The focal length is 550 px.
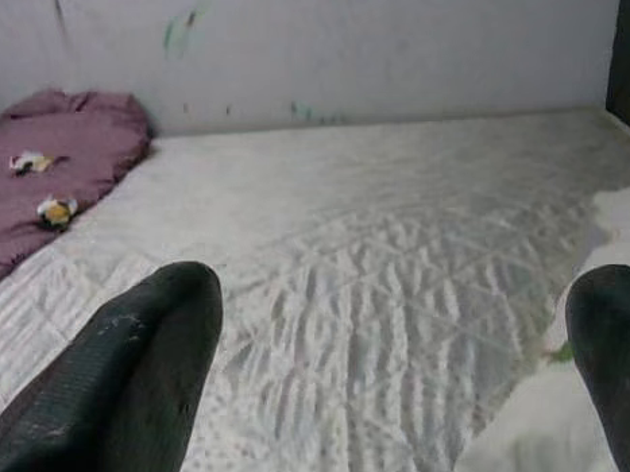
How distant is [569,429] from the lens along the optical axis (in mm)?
419

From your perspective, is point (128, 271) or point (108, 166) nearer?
point (128, 271)

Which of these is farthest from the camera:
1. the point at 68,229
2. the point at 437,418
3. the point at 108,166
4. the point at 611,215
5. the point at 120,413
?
the point at 108,166

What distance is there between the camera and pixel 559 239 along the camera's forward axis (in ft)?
2.879

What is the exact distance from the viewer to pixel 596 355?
87 millimetres

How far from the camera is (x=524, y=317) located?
2.339ft

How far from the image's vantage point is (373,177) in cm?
119.8

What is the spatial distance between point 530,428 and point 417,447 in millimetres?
143

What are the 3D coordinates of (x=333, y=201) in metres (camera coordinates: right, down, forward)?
(0.038, -0.067, 1.104)

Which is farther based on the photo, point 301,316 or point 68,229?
point 68,229

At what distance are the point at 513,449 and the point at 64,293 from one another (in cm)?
74.2

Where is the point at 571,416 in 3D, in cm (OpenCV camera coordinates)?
(20.7, 14.6, 42.4)

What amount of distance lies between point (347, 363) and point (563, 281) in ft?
1.150

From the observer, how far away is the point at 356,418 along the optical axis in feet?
1.945

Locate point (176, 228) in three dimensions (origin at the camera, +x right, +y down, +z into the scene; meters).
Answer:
(-0.263, -0.013, 1.077)

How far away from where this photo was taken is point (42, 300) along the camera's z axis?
905mm

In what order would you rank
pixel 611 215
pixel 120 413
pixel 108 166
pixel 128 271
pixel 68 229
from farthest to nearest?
1. pixel 108 166
2. pixel 68 229
3. pixel 128 271
4. pixel 611 215
5. pixel 120 413

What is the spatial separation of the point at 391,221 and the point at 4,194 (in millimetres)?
850

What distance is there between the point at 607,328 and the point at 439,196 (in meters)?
1.016

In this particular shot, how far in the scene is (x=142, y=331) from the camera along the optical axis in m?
0.073

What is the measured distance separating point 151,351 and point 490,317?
704 millimetres

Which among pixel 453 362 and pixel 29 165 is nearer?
pixel 453 362

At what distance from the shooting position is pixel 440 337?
698mm
